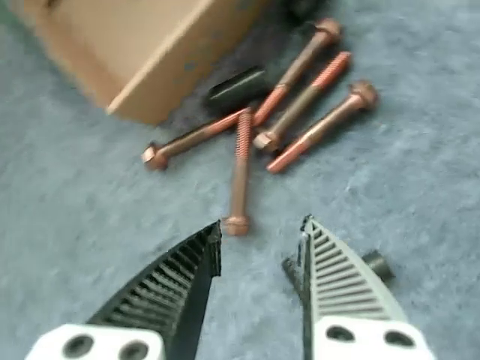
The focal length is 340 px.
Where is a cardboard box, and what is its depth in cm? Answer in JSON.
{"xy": [137, 55], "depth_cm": 23.9}
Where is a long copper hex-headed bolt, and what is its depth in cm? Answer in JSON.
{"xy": [267, 140], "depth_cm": 20.0}
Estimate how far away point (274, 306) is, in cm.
21.5
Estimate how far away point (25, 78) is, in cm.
26.8
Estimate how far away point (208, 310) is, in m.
0.23
